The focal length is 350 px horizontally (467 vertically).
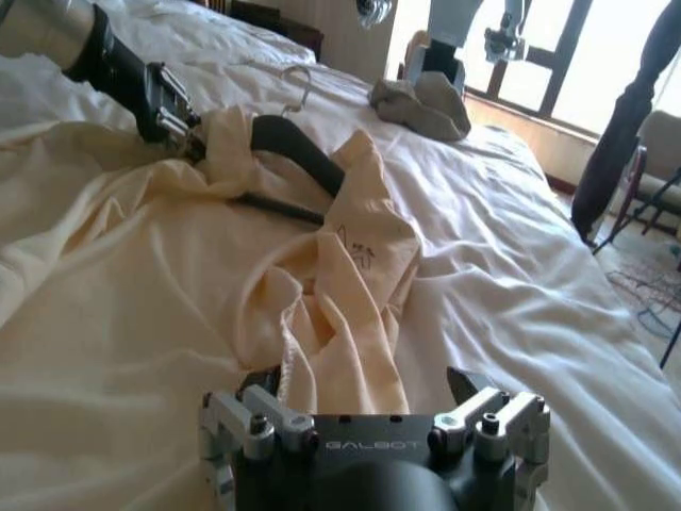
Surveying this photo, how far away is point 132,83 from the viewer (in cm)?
40.6

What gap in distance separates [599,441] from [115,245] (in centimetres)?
43.1

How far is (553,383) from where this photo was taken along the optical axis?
0.30 m

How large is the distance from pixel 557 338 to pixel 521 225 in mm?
299

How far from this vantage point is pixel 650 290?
234.6 centimetres

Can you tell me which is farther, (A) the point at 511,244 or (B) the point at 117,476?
(A) the point at 511,244

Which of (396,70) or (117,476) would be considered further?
(396,70)

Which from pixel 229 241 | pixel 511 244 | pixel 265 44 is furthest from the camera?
pixel 265 44

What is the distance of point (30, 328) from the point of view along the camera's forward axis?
8.99 inches

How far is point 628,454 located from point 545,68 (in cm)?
461.0

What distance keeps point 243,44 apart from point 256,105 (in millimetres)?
525

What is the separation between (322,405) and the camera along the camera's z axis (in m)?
0.24

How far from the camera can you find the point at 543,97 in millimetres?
4005

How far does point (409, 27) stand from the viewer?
3433 millimetres

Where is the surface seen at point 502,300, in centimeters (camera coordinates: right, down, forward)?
(17.8, 3.2, 38.5)

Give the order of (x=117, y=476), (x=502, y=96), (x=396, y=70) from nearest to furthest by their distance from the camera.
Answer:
(x=117, y=476)
(x=396, y=70)
(x=502, y=96)

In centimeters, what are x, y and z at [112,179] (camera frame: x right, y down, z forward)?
(-25.9, -7.0, 38.4)

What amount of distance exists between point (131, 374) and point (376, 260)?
9.35 inches

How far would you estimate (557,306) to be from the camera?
1.323 feet

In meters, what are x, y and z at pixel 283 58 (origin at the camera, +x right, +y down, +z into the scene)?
(-0.243, -0.622, 1.396)

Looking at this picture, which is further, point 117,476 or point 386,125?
point 386,125

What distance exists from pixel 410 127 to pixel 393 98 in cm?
11.9

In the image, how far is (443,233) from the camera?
513 millimetres
